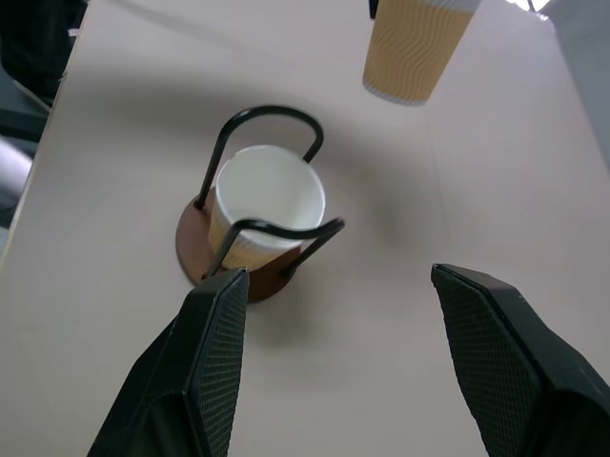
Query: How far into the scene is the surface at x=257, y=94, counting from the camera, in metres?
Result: 0.374 m
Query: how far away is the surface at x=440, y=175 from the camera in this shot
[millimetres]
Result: 444 mm
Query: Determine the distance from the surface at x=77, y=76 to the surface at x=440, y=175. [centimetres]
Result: 38.2 cm
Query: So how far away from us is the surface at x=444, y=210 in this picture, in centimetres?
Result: 42.5 cm
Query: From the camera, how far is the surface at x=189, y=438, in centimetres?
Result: 6.3 cm
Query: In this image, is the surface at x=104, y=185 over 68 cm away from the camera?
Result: no
